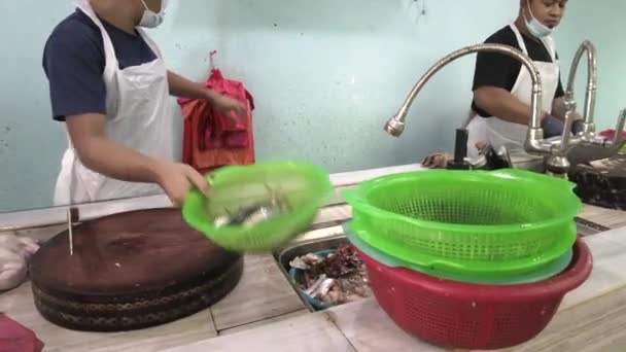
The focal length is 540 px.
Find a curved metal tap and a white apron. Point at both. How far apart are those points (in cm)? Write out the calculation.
Curved metal tap: pixel (501, 48), depth ≈ 111.7 cm
White apron: pixel (524, 95), depth ≈ 210.3 cm
Gap across the image ≈ 44.0 cm
Depth gap = 210.3 − 111.7 = 98.6 cm
Straight-line distance = √(gap across the image² + depth gap²) = √(44.0² + 98.6²) = 108.0 cm
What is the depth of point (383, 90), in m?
2.718
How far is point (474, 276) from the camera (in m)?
0.697
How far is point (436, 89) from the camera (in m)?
2.866
